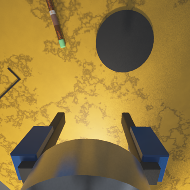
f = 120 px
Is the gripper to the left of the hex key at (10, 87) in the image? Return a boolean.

false

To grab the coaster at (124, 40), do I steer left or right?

right

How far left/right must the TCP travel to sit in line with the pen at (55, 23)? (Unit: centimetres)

left 6.4cm

